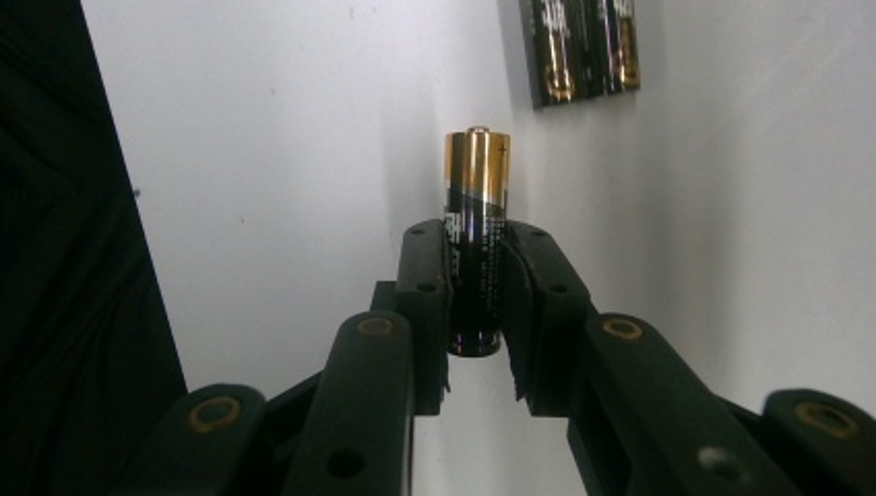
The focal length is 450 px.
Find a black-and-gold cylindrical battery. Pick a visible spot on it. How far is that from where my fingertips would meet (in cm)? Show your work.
Where the fingertips would meet: at (472, 274), depth ≈ 11.2 cm
Black-and-gold cylindrical battery: at (478, 147), depth ≈ 9.5 cm
Ahead = object depth - fingertip depth = 9.5 - 11.2 = -1.7 cm
Right of the fingertips ≈ 0.0 cm
Down from the fingertips ≈ -2.8 cm
Distance = √(ahead² + right² + down²) = √((-1.7)² + 0.0² + (-2.8)²) = 3.3 cm
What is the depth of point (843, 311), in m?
0.14
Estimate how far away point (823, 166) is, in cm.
13.2
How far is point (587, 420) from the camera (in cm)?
7.2
